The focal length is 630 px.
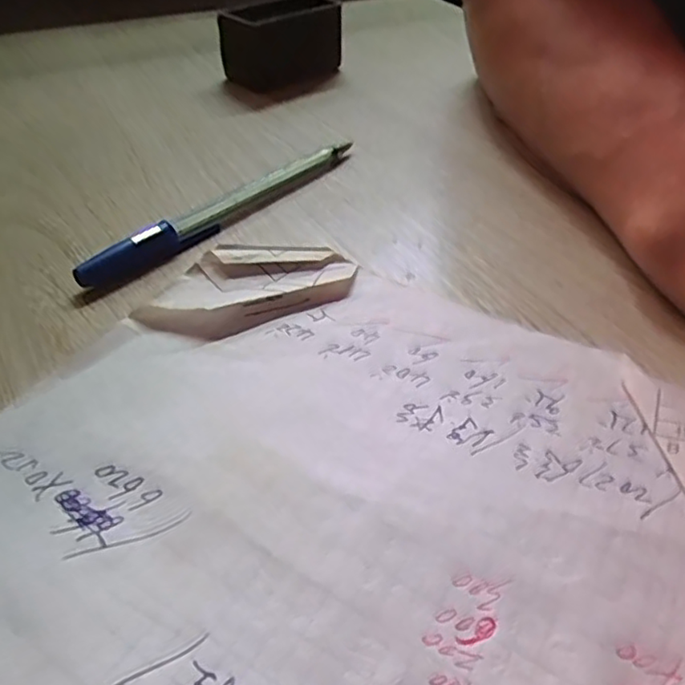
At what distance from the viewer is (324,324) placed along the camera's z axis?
210mm

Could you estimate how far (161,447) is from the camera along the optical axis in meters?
0.17

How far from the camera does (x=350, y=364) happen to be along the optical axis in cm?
19.6

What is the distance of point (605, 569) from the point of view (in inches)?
5.72

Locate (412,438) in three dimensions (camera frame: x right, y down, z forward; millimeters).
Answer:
(19, 26, 174)

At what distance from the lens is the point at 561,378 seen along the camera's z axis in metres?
0.19

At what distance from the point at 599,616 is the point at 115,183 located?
0.848 ft

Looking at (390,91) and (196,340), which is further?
(390,91)

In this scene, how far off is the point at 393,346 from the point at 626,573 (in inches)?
3.62

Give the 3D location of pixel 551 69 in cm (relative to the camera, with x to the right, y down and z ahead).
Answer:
(9.1, -11.9, 27.7)

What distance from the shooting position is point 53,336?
21.0 centimetres

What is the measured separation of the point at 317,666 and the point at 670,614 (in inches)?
3.06

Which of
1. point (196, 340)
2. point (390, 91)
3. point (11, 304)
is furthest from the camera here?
point (390, 91)

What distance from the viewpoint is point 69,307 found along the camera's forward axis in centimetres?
22.2

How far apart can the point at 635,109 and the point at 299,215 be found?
137 millimetres

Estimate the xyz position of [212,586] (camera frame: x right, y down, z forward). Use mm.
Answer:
(-29, 54, 141)

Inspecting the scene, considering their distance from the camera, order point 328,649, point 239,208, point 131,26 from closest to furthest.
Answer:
1. point 328,649
2. point 239,208
3. point 131,26

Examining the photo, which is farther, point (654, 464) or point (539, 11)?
point (539, 11)

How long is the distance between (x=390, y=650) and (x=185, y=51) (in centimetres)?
40.8

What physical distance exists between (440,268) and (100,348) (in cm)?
12.5

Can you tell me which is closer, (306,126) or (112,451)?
(112,451)

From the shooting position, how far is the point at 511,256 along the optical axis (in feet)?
0.82

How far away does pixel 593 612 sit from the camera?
13.8 cm
